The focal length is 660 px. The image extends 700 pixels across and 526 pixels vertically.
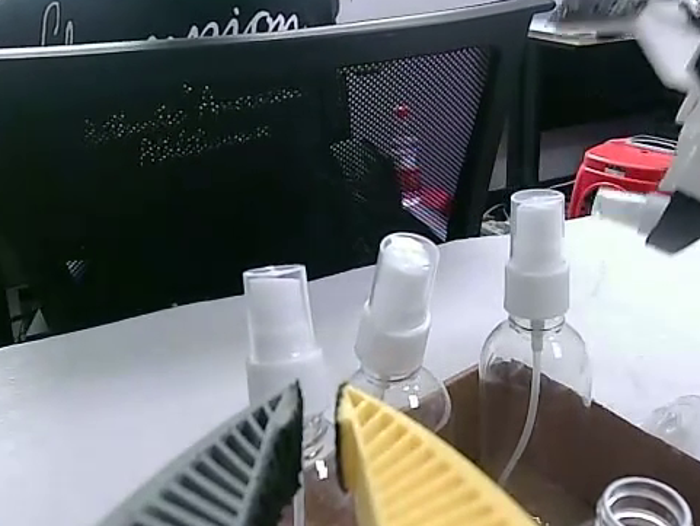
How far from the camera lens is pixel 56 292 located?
0.618 m

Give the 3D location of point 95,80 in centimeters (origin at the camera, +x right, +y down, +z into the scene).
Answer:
(-18.0, -12.9, 46.7)

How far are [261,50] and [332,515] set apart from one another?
1.195 feet

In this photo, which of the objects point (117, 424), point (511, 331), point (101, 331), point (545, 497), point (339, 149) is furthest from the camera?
point (339, 149)

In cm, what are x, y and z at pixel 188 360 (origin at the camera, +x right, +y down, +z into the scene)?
(-11.0, 6.6, 44.5)

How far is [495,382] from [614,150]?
167.9 cm

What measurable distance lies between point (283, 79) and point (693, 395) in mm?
355

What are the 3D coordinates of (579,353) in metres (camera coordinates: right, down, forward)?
(0.088, 0.035, 0.251)

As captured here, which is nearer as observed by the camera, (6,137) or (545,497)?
(545,497)

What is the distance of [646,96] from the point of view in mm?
2275

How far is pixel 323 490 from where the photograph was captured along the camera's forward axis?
0.657 ft

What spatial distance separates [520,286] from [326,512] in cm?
10.0

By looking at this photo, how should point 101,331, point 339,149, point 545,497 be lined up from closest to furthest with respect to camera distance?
point 545,497
point 101,331
point 339,149

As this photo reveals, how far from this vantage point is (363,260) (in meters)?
0.654

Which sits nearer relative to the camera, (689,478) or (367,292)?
(689,478)

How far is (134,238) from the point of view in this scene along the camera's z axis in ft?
1.936

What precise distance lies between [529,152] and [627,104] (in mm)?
399

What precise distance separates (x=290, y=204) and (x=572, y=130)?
194.2cm

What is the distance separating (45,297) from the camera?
2.043ft

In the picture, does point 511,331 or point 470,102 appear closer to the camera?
point 511,331

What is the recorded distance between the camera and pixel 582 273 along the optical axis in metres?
0.503

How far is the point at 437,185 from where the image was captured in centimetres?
64.6

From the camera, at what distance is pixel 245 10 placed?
762 millimetres
